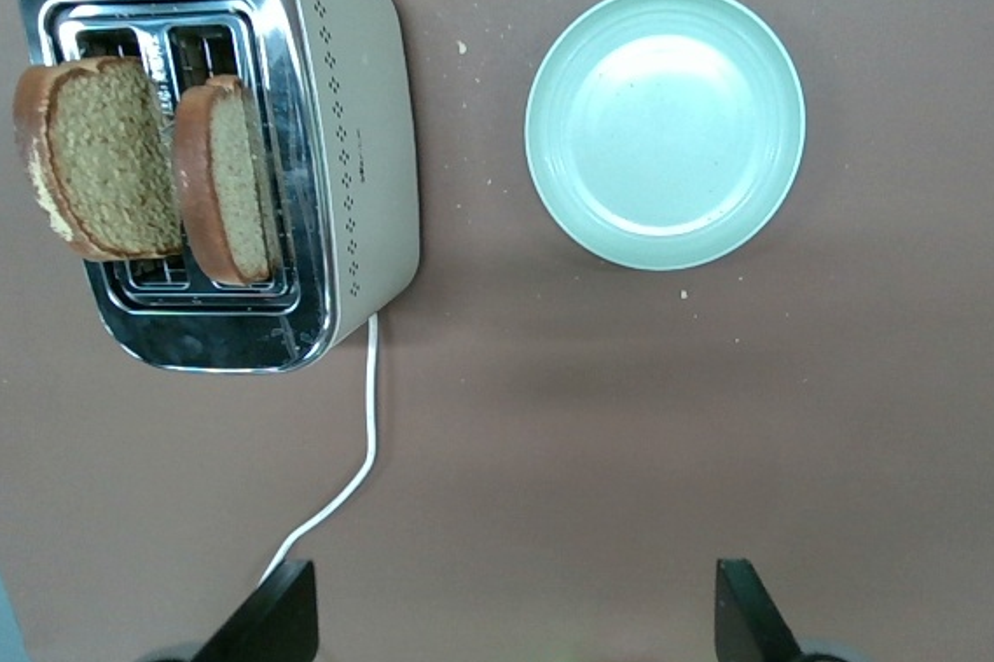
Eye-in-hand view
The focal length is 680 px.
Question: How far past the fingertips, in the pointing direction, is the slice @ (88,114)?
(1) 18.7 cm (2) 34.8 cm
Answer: (1)

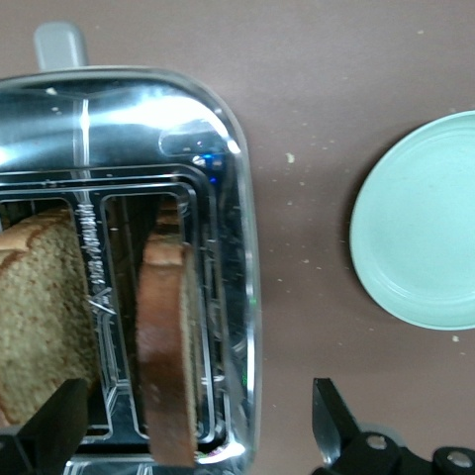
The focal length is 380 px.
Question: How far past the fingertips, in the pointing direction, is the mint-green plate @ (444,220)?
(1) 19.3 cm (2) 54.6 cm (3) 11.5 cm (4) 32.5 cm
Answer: (1)

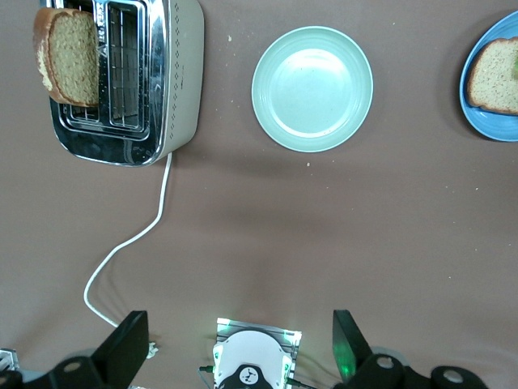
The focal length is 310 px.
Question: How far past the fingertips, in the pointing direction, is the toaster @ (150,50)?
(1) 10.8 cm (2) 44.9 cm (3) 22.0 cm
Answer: (3)

